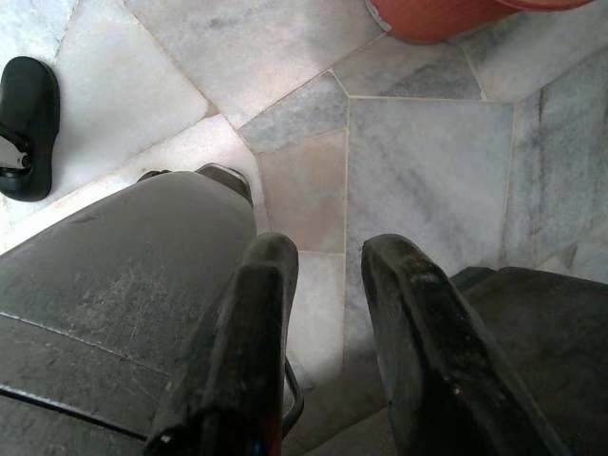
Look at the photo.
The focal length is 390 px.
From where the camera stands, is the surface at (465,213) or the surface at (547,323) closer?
surface at (547,323)

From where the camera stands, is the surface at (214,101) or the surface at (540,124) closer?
surface at (214,101)

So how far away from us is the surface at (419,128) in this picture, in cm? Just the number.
62.1

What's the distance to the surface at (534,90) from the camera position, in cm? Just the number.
64.2

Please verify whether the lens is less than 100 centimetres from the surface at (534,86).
Yep

